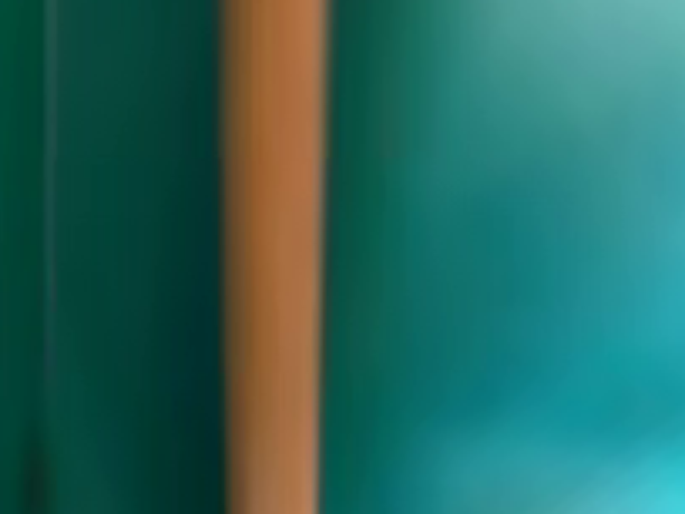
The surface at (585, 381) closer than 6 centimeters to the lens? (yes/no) no
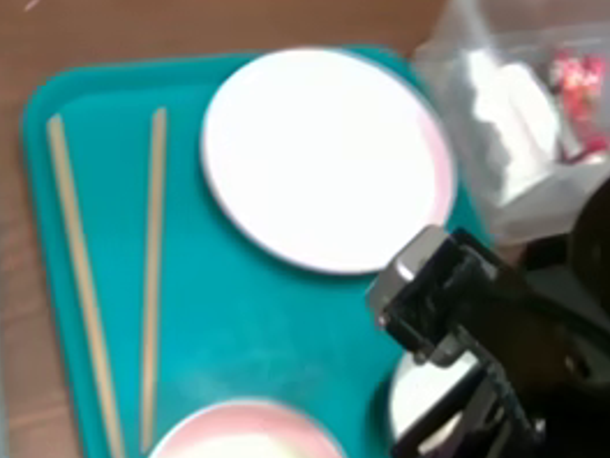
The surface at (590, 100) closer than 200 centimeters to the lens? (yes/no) yes
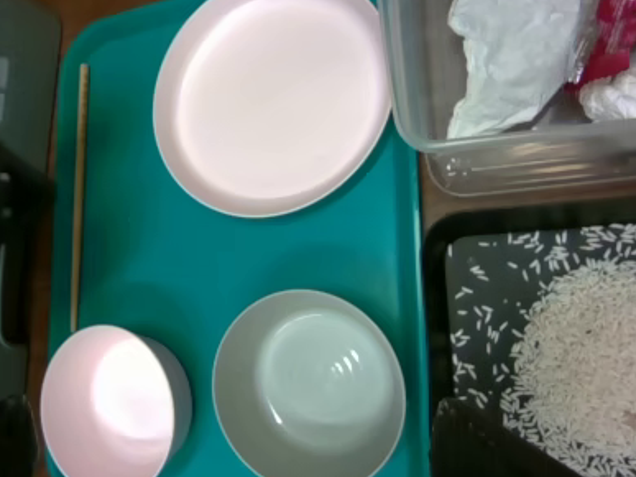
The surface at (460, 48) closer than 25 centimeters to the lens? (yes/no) no
